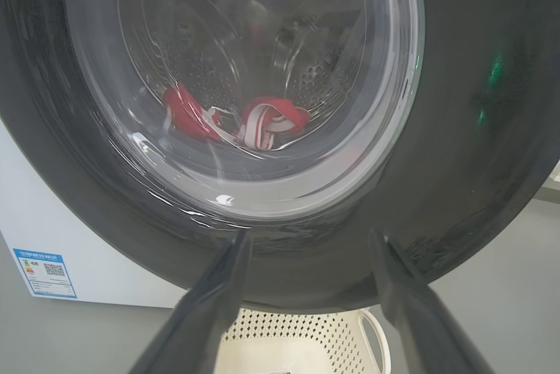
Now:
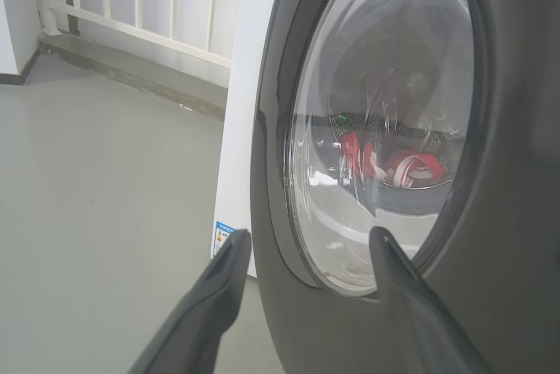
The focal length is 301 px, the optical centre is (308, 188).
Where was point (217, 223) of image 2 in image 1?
[16, 252]
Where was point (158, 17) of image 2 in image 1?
out of view
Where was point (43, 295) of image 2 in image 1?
out of view
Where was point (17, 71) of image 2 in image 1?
out of view
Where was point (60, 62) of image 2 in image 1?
out of view
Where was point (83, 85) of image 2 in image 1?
out of view
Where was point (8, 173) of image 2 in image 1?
out of view
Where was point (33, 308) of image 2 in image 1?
out of view
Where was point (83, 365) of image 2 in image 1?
out of view
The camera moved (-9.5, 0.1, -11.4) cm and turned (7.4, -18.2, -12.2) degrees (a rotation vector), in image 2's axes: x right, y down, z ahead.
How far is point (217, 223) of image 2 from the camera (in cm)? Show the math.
Same point in image 1: (16, 252)
Lens distortion: too large to triangulate
Estimated depth: about 63.7 cm
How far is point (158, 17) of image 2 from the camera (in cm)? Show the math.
Same point in image 1: out of view, so can't triangulate
Estimated depth: about 121.8 cm
